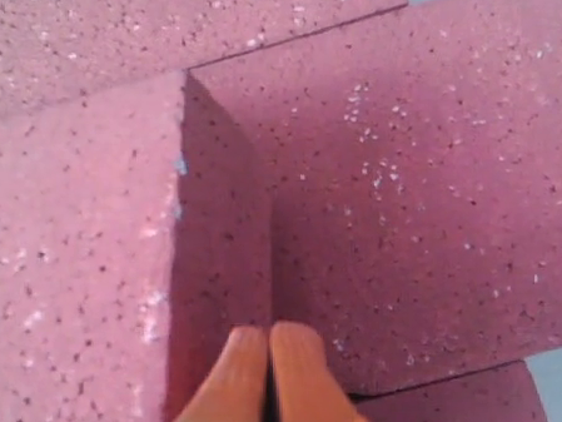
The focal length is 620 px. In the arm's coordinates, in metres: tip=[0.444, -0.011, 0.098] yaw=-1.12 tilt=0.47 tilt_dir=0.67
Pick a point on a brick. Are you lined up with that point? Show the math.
Brick: at (470, 149)
Going straight down, the gripper lands at: (293, 333)
Error right in the picture ~ 0.056 m
Error up in the picture ~ 0.058 m
Picture right, in the arm's axes = (cos(yaw), sin(yaw)) = (cos(-1.12), sin(-1.12)) = (0.436, -0.900)
Picture up, in the arm's axes = (-sin(yaw), cos(yaw)) = (0.900, 0.436)
Move = error right * picture right + error up * picture up = 0.056 * (0.436, -0.900) + 0.058 * (0.900, 0.436) = (0.077, -0.025) m
Target = tip + move = (0.444, -0.011) + (0.077, -0.025) = (0.521, -0.036) m
Distance to move = sqrt(0.077**2 + (-0.025)**2) = 0.081 m
Lined up (within 0.02 m)? 0.081 >= 0.02, so no
